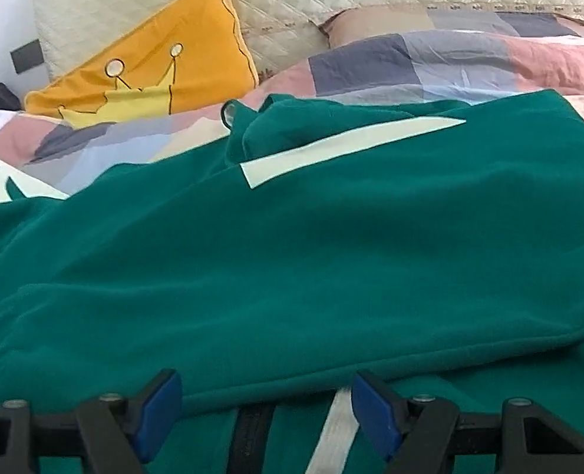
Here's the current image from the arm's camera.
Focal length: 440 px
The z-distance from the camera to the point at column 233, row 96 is 0.84 m.
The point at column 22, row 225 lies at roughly 0.33 m from the camera.
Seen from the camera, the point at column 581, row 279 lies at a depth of 0.20 m.
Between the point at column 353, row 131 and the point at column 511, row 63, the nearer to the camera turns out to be the point at column 353, row 131.
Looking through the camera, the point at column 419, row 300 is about 0.21 m away.
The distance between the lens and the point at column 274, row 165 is 0.29 m.
